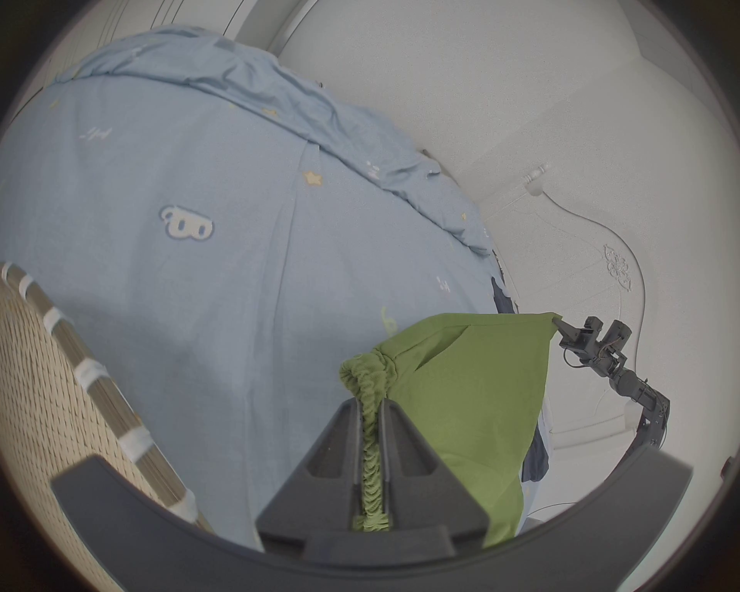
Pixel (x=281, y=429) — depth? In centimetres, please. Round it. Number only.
12
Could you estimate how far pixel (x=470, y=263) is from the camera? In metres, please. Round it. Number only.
0.60
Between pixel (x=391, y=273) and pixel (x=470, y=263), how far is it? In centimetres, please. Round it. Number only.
43
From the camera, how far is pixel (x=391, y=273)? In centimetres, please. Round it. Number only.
29
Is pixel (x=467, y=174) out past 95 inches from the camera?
No
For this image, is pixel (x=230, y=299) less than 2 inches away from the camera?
No
